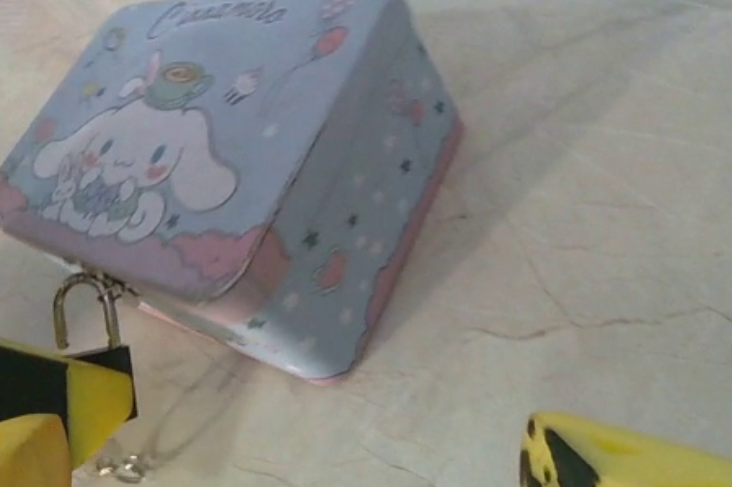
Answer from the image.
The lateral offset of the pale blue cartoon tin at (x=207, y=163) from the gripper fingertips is 2.7 centimetres to the left.
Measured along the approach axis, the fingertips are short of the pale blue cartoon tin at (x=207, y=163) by 12.8 centimetres.
